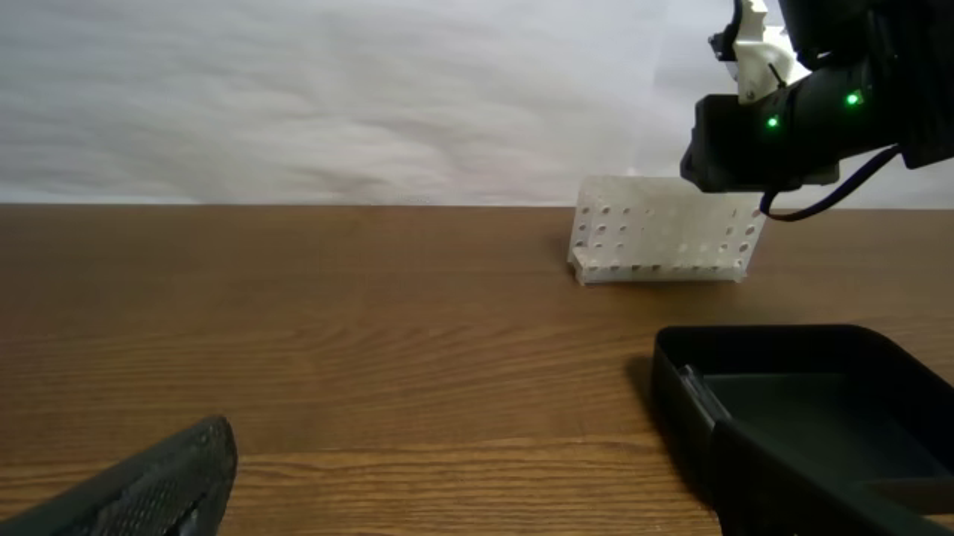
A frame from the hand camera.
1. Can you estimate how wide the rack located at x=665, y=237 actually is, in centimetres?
It's about 10 cm across.
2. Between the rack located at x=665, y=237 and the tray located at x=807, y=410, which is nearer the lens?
Closer: the tray
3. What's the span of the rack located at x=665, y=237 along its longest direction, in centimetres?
I'd guess 19 cm.
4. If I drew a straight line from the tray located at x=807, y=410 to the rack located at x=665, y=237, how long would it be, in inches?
Just about 8 in.
